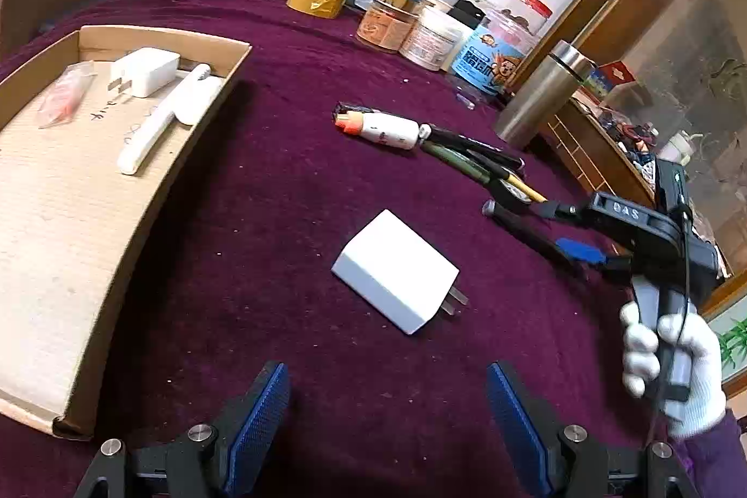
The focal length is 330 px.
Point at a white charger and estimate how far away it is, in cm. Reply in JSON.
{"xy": [387, 262], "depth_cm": 16.5}
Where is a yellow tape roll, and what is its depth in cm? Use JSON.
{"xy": [318, 1], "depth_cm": 42.2}
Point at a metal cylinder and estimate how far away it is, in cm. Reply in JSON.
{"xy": [564, 69], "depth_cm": 33.4}
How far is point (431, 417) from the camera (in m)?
0.157
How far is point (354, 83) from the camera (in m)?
0.324
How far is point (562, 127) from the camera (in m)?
1.081
